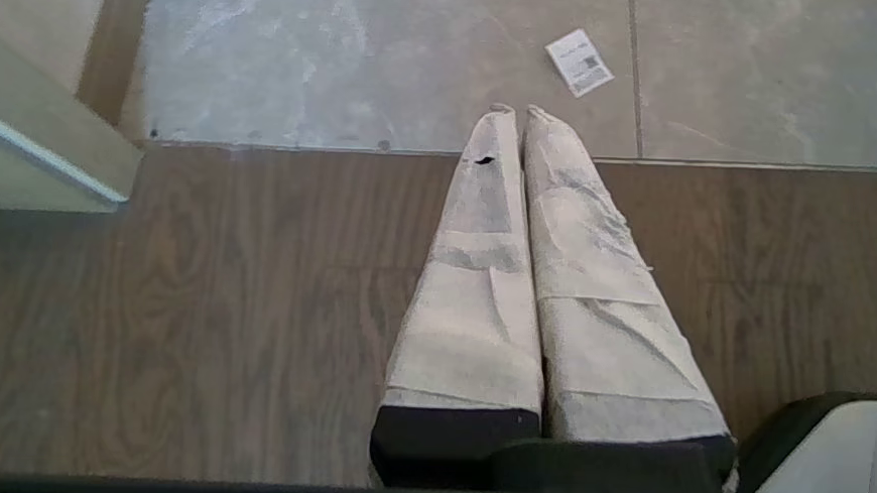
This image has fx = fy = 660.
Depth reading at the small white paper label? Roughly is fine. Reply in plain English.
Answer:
Maybe 31in.
